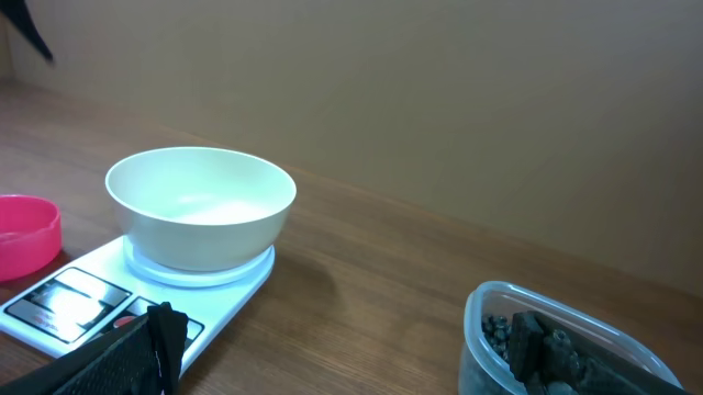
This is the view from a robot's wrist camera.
Forward distance along the tool axis, fingertips to the bowl near (203,198)? Answer in millimetres.
293mm.
Check whether the scale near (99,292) sits less than 400mm away from the jaw tips. Return a boolean.
True
Depth to the pink scoop, please. Answer in millimetres.
351mm.
